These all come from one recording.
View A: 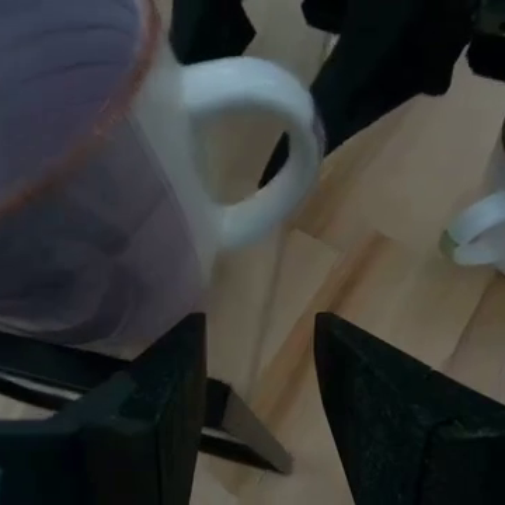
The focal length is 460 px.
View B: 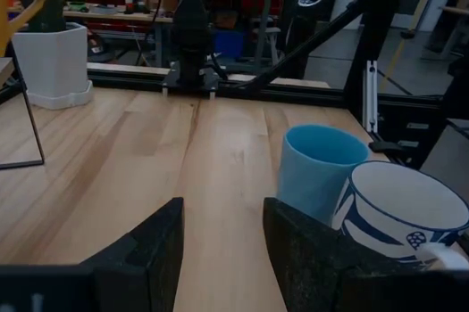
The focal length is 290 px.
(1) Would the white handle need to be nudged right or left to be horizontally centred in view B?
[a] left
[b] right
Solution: [a] left
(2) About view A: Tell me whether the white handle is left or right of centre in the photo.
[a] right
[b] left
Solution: [a] right
